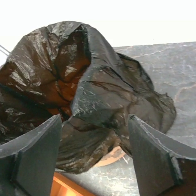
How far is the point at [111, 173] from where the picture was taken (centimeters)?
About 40.4 cm

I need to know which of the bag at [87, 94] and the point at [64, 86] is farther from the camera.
The point at [64, 86]

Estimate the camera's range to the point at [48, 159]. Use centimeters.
About 10.9 cm

